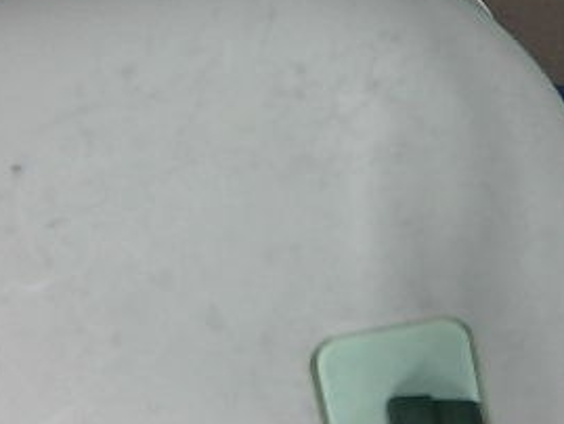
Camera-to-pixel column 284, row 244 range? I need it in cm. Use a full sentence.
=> From where the picture was taken, pixel column 284, row 244 is about 15.1 centimetres away.
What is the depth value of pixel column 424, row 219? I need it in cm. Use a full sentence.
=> Pixel column 424, row 219 is at a depth of 14.8 centimetres.
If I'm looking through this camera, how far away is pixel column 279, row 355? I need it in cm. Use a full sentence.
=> The distance from the camera to pixel column 279, row 355 is 15.6 centimetres.
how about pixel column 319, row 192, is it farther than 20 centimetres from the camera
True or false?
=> False
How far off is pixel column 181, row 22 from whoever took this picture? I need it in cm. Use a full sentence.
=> The image puts pixel column 181, row 22 at a depth of 14.9 centimetres.
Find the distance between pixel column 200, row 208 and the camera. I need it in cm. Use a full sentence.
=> From where the picture was taken, pixel column 200, row 208 is about 15.1 centimetres away.
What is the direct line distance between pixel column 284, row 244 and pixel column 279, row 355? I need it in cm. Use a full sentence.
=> Measured point to point, pixel column 284, row 244 and pixel column 279, row 355 are 1.8 centimetres apart.
